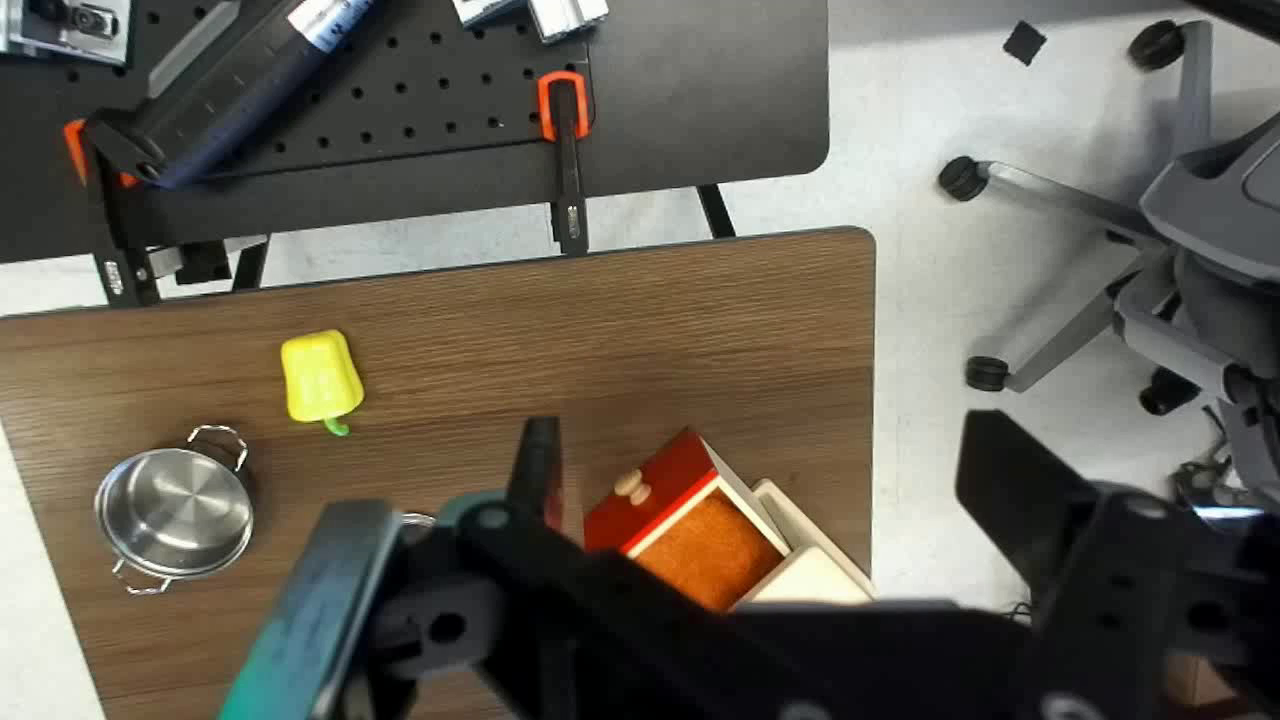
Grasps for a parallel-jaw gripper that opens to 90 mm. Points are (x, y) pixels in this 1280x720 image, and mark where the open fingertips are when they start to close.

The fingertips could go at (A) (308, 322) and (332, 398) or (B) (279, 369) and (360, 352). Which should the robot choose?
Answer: B

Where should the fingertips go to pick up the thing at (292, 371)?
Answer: [[278, 396], [374, 372]]

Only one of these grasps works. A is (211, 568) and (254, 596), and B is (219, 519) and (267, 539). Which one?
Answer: B

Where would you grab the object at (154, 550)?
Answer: [[213, 525], [255, 555]]

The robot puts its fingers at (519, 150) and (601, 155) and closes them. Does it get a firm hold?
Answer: Yes

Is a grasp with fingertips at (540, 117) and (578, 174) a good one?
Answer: No

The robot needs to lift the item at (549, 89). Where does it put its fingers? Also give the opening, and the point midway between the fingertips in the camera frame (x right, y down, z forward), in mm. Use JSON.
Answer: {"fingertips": [[541, 165], [595, 167]], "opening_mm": 37, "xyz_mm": [-51, -134, 498]}

